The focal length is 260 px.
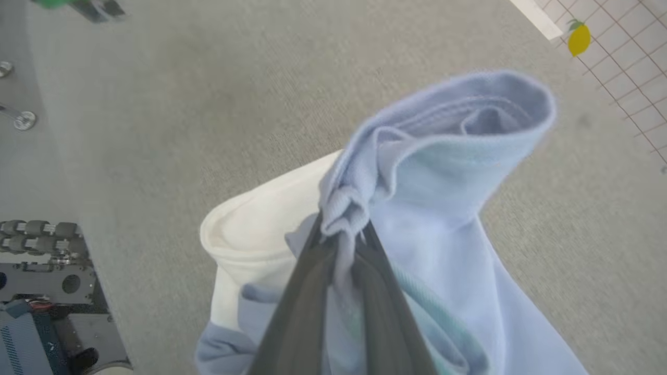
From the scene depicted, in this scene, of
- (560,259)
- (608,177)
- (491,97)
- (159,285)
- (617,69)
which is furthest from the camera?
(617,69)

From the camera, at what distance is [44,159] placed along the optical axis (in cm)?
18.3

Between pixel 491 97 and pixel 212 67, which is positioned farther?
pixel 212 67

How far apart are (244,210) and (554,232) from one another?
0.225 metres

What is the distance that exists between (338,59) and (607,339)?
0.286 meters

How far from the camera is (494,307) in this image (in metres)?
0.157

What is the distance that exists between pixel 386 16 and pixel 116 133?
0.247 m

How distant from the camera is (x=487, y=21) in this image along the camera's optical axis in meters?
0.259

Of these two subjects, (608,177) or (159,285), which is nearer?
(159,285)

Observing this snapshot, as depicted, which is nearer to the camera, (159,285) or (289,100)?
(159,285)

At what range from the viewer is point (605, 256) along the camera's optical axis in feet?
0.611

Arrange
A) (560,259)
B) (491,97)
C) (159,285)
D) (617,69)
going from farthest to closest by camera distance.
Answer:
(617,69)
(560,259)
(159,285)
(491,97)

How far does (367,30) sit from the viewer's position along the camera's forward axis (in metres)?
0.227

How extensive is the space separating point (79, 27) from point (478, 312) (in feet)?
1.239

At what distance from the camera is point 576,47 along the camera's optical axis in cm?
61.4

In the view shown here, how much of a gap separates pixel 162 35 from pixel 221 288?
0.210 m

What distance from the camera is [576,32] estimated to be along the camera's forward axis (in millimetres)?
600

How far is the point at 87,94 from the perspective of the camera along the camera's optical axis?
0.194 meters

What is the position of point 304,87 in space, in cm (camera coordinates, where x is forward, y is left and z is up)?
(20.2, 2.3, 7.8)

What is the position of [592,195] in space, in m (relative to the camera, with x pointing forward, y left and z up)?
(0.203, -0.211, -0.007)

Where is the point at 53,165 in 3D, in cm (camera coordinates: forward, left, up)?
(18.1, 20.8, 1.6)

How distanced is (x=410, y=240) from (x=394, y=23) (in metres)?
0.201

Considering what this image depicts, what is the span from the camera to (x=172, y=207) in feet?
0.573
